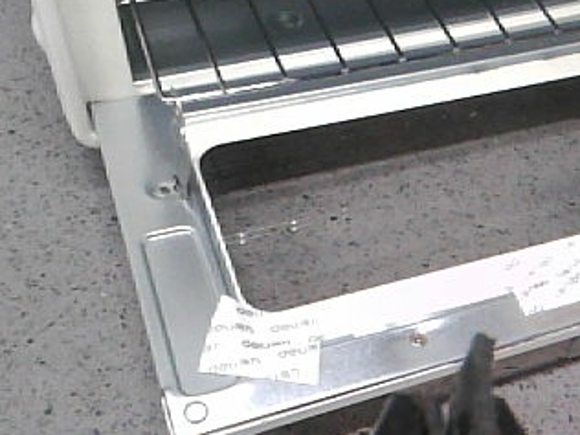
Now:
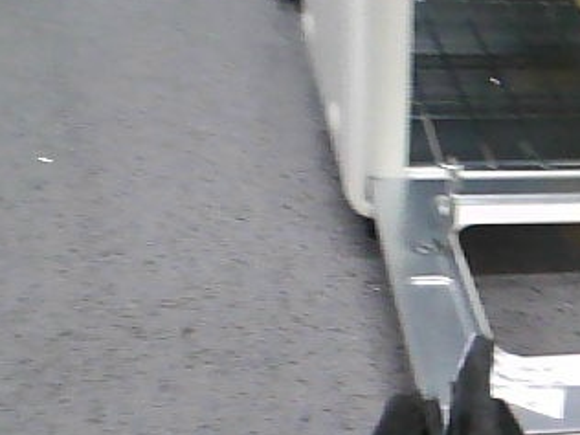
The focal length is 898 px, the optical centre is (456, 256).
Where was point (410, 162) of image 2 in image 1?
[133, 79]
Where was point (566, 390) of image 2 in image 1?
[325, 347]
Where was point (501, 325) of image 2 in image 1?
[270, 250]
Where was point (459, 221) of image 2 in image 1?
[198, 146]
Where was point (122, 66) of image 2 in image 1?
out of view
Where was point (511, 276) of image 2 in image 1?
[279, 184]
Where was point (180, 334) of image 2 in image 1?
out of view
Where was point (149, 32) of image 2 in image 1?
out of view
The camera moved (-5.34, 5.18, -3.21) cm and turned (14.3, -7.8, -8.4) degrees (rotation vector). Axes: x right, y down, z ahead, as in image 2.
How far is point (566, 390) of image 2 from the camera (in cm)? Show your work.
In image 1: (325, 347)
Lens distortion: small
Corrected for the turn = (325, 347) rotated by (-14.3, 7.8, 8.4) degrees = (415, 569)
Parallax in y = 569 - 390 = 179 px
Pixels from centre = 569 - 256 = 313 px
Depth = (focal length · move down - pixels from centre · move ahead) / parallax = (898 · 5.18 - 313 · (-3.21)) / 179 = (4651.64 - (-1004.73)) / 179 = 5656.37 / 179 = 31.6 cm
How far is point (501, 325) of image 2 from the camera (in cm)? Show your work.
In image 1: (270, 250)
Lens distortion: small
Corrected for the turn = (270, 250) rotated by (-14.3, 7.8, 8.4) degrees = (378, 457)
Parallax in y = 457 - 325 = 132 px
Pixels from centre = 457 - 256 = 201 px
Depth = (focal length · move down - pixels from centre · move ahead) / parallax = (898 · 5.18 - 201 · (-3.21)) / 132 = (4651.64 - (-645.21)) / 132 = 5296.85 / 132 = 40.1 cm
